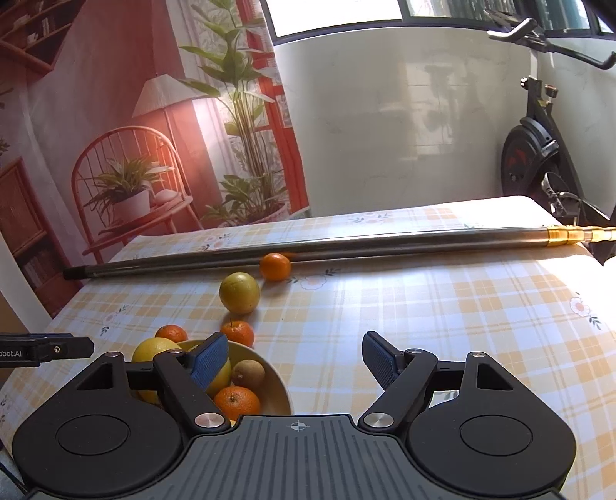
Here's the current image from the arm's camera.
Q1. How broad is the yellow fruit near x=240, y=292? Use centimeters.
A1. From the image, the width of the yellow fruit near x=240, y=292 is estimated at 4.6 cm.

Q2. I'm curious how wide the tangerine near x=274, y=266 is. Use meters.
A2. The physical width of the tangerine near x=274, y=266 comes out to 0.039 m.

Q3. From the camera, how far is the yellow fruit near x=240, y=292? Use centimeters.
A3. Relative to the camera, the yellow fruit near x=240, y=292 sits at a depth of 30.7 cm.

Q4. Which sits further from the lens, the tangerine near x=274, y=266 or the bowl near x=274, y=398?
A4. Of the bowl near x=274, y=398 and the tangerine near x=274, y=266, the one with the larger depth is the tangerine.

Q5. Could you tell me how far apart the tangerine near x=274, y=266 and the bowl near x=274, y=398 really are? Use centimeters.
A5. The real-world distance between the tangerine near x=274, y=266 and the bowl near x=274, y=398 is approximately 17.9 cm.

